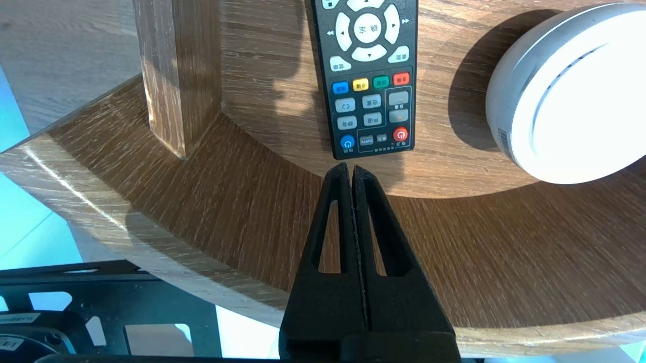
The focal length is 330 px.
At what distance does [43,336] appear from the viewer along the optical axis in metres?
0.24

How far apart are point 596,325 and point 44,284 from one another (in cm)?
36.0

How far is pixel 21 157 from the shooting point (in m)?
0.09

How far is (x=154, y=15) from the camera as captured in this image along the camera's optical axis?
4.29 inches

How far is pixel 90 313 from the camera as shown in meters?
0.27

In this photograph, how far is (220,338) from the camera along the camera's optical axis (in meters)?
0.28

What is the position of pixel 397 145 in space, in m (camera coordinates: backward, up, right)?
(-0.192, 0.024, 0.045)

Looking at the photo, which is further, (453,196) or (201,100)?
(453,196)

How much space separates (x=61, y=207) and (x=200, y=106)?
0.238ft

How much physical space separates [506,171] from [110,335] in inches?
13.25

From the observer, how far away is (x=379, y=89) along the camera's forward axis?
0.17 m

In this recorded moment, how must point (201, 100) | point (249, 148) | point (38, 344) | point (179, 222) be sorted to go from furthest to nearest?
point (38, 344)
point (249, 148)
point (201, 100)
point (179, 222)

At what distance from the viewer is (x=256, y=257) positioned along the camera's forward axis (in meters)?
0.13

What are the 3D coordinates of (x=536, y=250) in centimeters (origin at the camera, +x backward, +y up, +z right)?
(-18.3, -3.6, 12.1)

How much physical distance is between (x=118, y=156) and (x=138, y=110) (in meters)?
0.03

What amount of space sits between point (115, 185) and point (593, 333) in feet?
0.67

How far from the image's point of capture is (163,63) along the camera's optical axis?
0.384 ft

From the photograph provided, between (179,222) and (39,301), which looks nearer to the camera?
(179,222)

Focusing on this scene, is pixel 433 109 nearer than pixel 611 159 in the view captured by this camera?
No

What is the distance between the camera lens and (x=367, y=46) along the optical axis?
0.16 m

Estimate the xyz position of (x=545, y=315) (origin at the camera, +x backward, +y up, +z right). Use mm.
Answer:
(-152, -60, 105)

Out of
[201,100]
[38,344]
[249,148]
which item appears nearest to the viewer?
[201,100]

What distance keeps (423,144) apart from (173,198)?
15.0cm
